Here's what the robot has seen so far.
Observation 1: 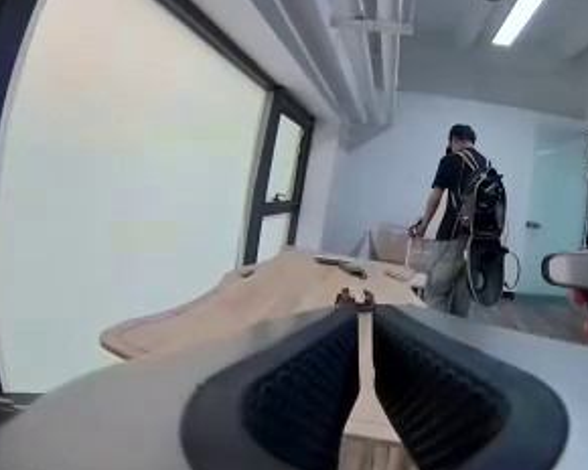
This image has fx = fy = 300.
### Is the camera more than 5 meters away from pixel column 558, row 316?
No.

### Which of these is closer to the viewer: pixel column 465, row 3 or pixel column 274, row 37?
Pixel column 274, row 37.

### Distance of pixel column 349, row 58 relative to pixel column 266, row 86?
Approximately 0.58 meters.

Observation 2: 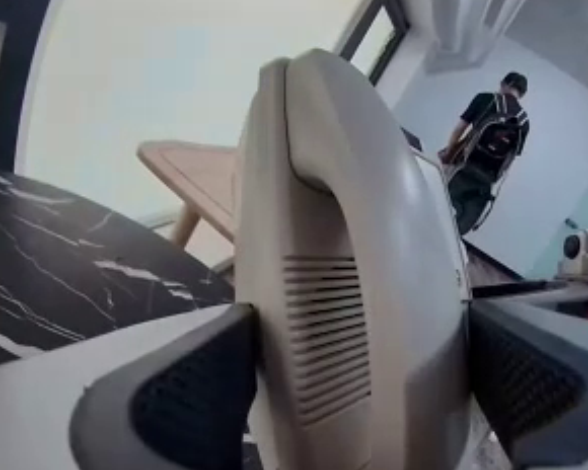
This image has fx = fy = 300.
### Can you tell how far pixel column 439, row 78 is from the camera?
Approximately 2.73 meters.

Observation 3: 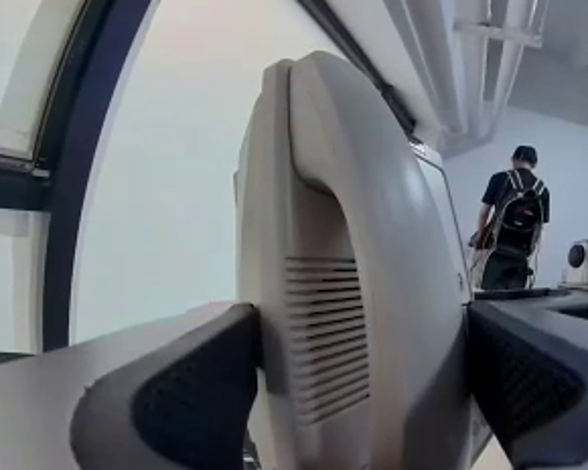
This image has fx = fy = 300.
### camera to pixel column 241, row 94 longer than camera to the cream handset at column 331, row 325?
Yes.

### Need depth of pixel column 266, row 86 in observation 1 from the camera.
Approximately 1.84 meters.

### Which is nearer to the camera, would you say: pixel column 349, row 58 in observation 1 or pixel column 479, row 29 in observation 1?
Pixel column 349, row 58 in observation 1.

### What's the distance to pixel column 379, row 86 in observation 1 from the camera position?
Approximately 2.22 meters.

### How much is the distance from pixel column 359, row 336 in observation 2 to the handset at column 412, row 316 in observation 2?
Approximately 0.03 meters.

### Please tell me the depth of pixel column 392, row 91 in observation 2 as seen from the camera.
Approximately 2.36 meters.

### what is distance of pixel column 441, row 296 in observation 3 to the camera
Approximately 0.10 meters.

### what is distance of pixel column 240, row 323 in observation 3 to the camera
Approximately 0.11 meters.

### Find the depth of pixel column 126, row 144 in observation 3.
Approximately 0.80 meters.

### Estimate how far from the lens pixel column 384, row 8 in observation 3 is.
Approximately 0.88 meters.

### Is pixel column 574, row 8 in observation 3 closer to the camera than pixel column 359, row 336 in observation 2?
No.

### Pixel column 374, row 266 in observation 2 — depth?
Approximately 0.10 meters.

